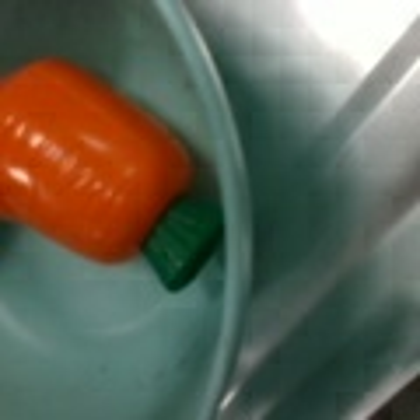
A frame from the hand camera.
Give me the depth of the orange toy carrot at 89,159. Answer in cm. 10.4
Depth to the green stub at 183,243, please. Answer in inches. 4.1
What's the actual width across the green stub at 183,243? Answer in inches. 0.4
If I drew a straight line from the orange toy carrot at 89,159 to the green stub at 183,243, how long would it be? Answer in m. 0.025
